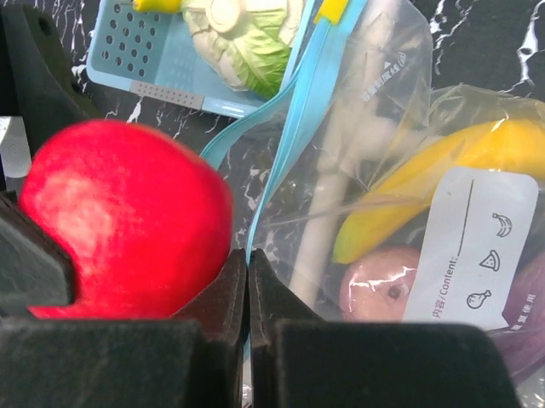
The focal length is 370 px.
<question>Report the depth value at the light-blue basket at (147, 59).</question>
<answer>39.3 centimeters.</answer>
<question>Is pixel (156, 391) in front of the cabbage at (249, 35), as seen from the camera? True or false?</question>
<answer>True.</answer>
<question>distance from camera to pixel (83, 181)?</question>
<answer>10.0 centimeters.</answer>
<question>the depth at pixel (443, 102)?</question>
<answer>28.8 centimeters.</answer>
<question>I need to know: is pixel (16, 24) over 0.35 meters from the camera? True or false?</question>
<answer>False.</answer>
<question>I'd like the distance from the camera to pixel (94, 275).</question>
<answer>9.8 centimeters.</answer>
